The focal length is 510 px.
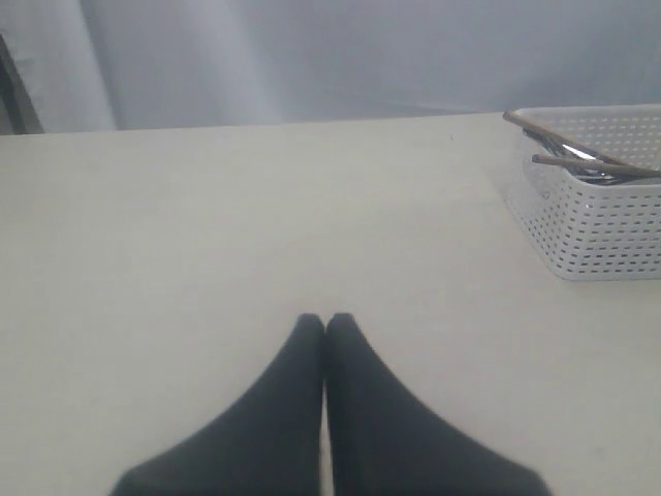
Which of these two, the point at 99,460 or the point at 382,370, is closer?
the point at 382,370

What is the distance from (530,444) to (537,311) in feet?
0.373

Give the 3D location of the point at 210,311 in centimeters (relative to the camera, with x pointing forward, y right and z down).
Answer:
(38.2, -8.9, 6.5)

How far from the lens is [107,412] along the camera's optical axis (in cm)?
31.1

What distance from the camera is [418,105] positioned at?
72.4 centimetres

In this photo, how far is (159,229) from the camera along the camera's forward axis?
1.545ft

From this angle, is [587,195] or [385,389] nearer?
[385,389]

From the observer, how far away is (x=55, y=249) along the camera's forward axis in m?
0.449

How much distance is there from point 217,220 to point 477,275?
0.791 ft

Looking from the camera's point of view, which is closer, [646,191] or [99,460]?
[99,460]

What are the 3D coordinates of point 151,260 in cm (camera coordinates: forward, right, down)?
(43.4, -15.1, 3.0)

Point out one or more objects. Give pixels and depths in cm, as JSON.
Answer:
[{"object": "basket", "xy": [594, 213], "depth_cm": 36.5}]

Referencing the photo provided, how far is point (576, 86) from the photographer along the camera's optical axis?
727 mm

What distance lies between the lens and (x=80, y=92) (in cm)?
66.5

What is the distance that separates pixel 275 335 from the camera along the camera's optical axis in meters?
0.361

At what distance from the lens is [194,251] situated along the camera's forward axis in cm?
44.4

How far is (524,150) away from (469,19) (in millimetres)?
296

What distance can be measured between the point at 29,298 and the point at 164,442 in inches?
7.29
